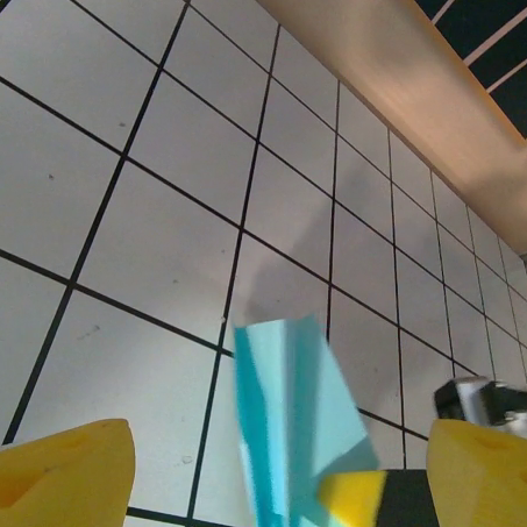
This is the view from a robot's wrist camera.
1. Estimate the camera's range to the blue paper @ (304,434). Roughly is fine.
Roughly 27 cm.
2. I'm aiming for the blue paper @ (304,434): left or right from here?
Right, as far as I can tell.
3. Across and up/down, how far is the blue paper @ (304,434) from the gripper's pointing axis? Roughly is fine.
You'd move 2 cm right and 13 cm down.
